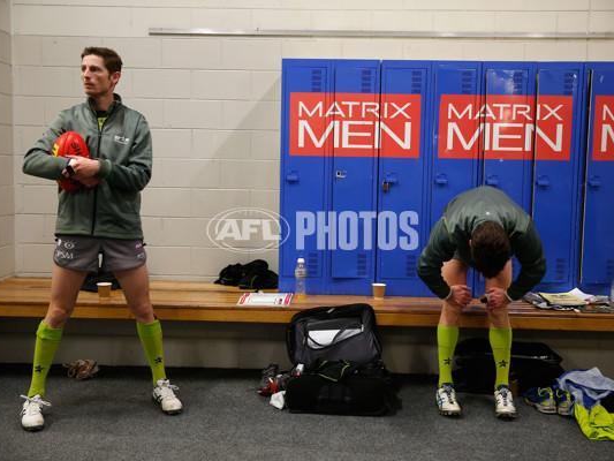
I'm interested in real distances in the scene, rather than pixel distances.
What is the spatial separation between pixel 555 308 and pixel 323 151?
152cm

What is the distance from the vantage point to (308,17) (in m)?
3.85

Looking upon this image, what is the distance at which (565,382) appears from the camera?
3122 millimetres

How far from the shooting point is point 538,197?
3551 mm

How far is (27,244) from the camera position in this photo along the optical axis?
4.00m

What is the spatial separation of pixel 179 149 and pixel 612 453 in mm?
2838

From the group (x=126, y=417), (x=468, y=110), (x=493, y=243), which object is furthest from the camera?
(x=468, y=110)

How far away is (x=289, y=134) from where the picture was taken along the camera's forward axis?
356 centimetres

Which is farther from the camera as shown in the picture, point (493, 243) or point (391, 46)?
point (391, 46)

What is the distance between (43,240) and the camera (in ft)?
13.1

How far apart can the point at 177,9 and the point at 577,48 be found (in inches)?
95.7

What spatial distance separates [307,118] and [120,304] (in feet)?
4.70

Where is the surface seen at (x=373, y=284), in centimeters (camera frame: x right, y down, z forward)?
(38, 30, 358)

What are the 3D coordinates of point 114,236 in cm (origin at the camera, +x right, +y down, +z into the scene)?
(-84, 3, 278)

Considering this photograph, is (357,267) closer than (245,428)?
No

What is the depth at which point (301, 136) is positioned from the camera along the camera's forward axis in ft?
11.7

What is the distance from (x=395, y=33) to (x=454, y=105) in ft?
2.12

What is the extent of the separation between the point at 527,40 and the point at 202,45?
77.6 inches

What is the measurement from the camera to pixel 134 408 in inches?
120

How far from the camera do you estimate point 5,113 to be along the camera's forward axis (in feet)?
12.6

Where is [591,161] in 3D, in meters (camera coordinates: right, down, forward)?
(1.59, -0.38, 3.52)

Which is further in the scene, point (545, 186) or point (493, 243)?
point (545, 186)

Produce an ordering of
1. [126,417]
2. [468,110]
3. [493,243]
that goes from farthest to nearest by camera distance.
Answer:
[468,110]
[126,417]
[493,243]
